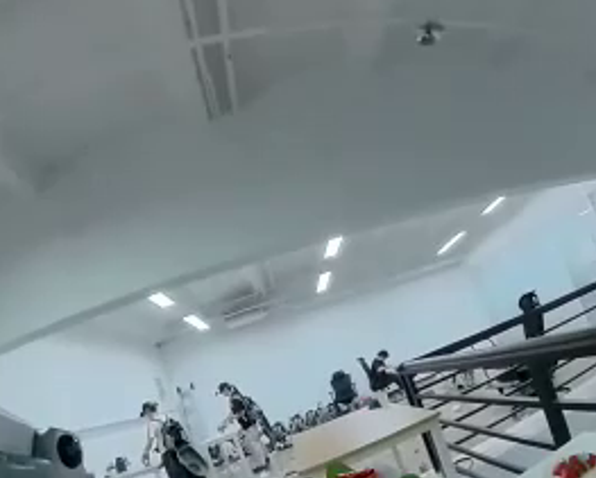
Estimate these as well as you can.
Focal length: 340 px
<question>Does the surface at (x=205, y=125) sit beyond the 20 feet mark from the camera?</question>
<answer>no</answer>
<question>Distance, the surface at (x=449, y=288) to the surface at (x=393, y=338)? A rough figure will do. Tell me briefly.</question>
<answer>Around 5 feet, point to point.</answer>
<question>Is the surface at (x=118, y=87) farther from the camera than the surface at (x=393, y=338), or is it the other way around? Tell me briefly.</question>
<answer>The surface at (x=393, y=338) is the farther one.</answer>
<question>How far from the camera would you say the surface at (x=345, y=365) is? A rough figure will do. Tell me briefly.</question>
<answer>It's roughly 22 feet from the lens.</answer>
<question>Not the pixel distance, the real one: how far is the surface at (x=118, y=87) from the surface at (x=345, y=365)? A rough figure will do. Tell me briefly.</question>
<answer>I get 20 feet.</answer>
